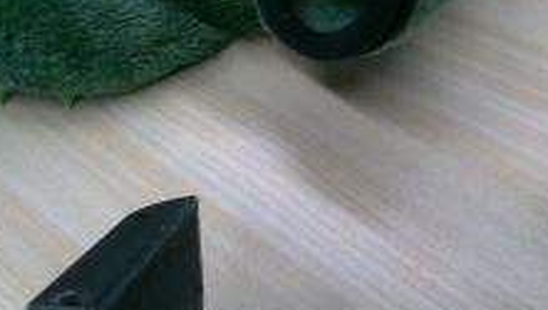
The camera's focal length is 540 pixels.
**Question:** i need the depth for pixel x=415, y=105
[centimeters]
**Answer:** 14.5 centimeters.

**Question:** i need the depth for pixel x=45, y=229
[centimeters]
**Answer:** 14.0 centimeters.

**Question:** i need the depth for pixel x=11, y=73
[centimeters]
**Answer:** 15.2 centimeters.

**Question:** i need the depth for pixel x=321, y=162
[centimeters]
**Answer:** 14.0 centimeters.

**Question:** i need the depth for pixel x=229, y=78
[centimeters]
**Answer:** 15.9 centimeters.

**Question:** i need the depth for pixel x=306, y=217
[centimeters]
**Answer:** 13.2 centimeters.

